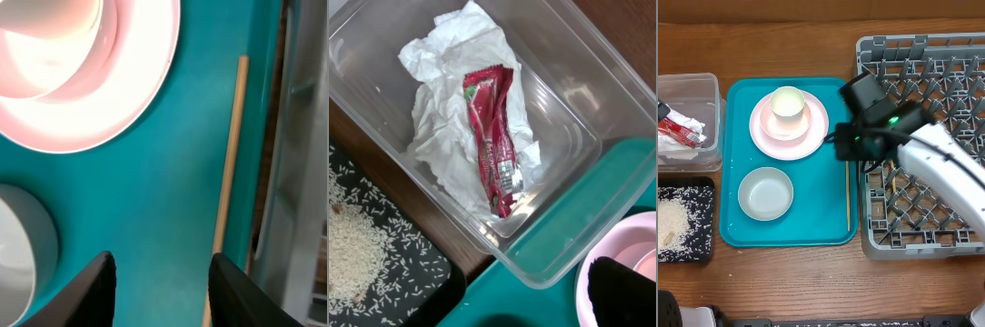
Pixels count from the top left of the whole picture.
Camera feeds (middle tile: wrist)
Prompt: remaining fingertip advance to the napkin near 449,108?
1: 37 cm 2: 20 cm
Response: 2

